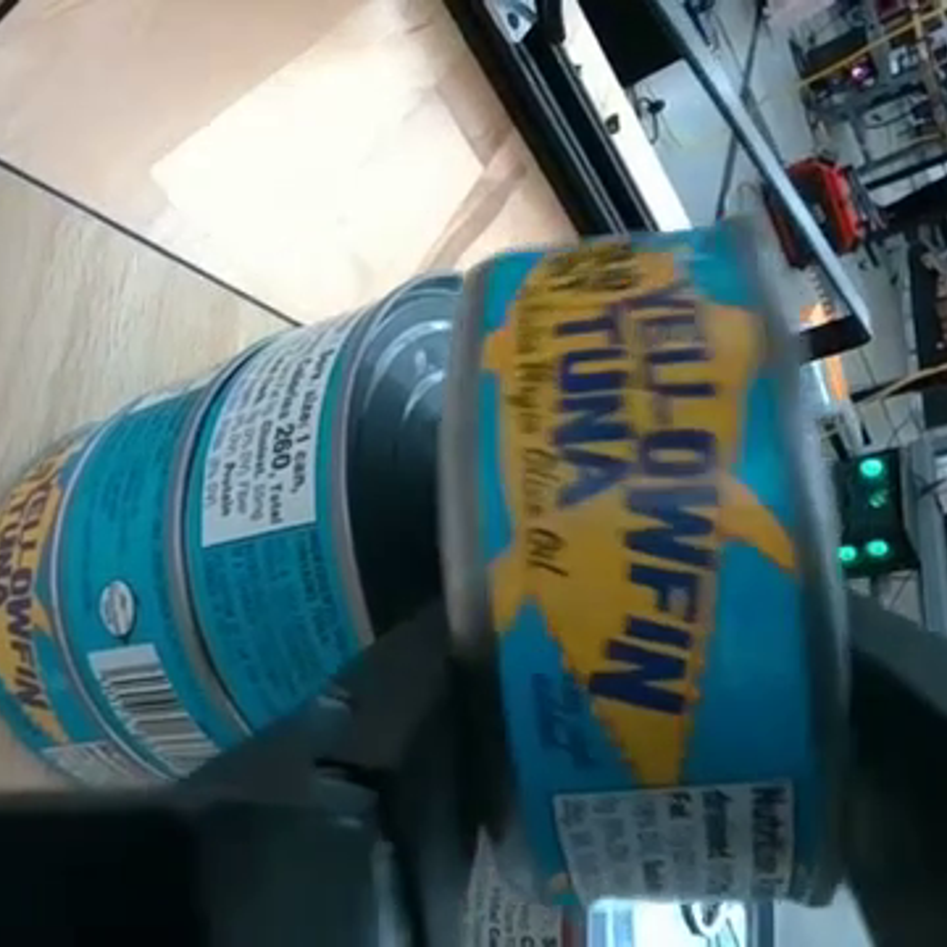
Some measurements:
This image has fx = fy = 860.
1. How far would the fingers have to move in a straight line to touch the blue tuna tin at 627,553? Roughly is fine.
34 millimeters.
